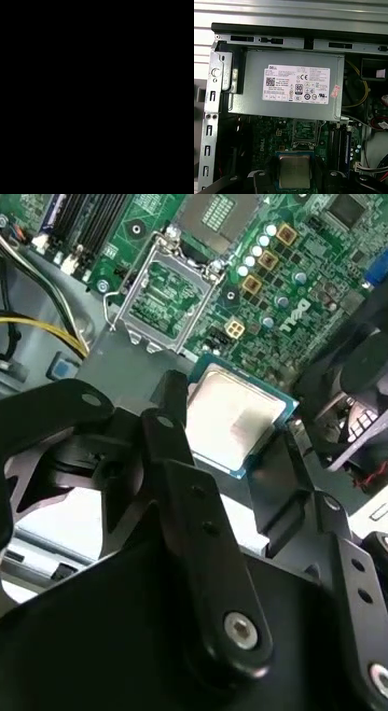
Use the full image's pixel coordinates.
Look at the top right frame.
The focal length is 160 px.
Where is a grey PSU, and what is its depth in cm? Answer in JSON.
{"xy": [289, 84], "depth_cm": 18.9}
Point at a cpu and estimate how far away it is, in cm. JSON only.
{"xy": [294, 171], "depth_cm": 15.0}
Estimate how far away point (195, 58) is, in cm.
35.4
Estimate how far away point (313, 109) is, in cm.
18.8
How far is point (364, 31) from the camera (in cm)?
35.2
